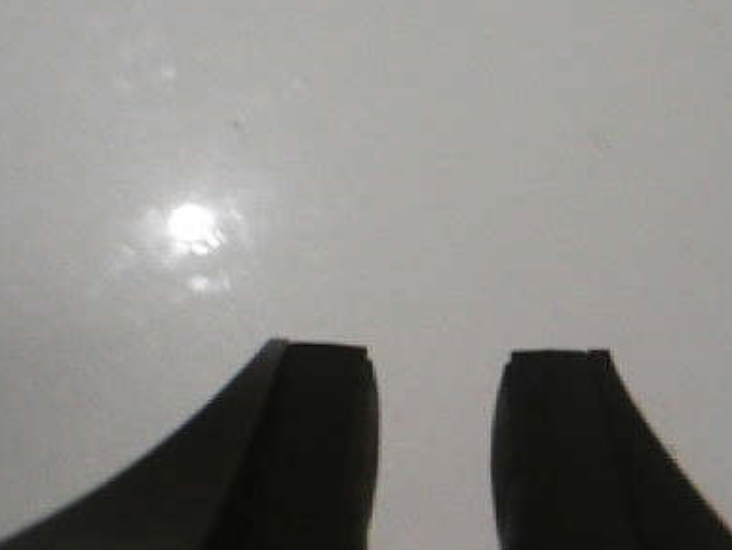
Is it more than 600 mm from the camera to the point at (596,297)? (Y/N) N
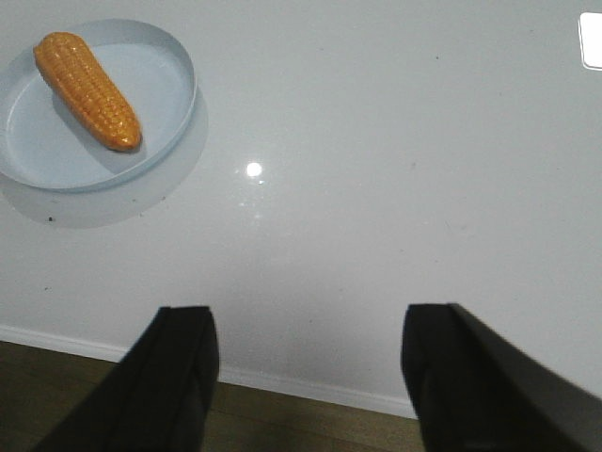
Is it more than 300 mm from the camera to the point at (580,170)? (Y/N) Y
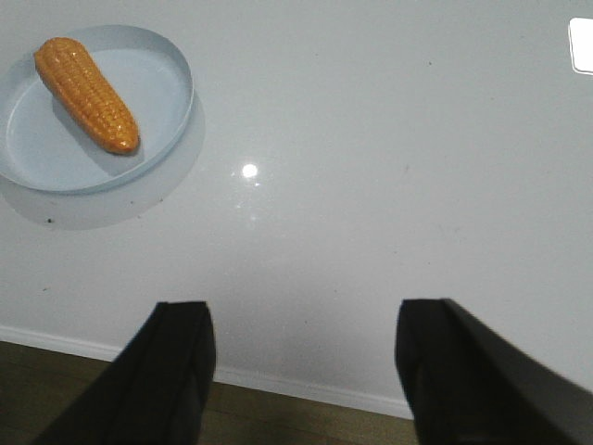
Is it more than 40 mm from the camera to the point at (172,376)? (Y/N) Y
